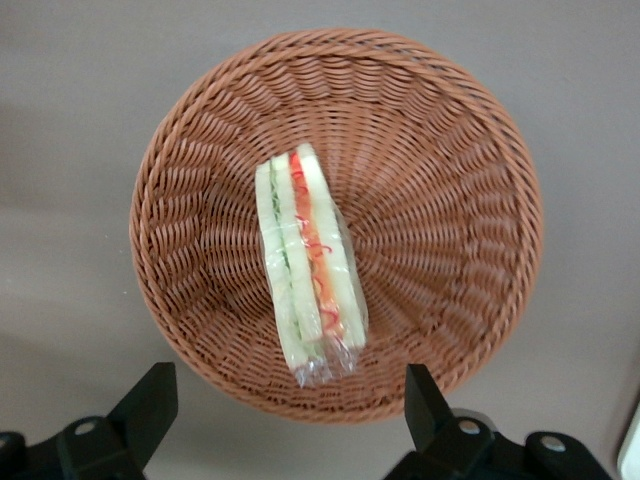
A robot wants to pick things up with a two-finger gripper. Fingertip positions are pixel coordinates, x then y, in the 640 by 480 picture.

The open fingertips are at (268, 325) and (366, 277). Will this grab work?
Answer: Yes

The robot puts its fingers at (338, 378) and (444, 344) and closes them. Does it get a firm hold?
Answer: No

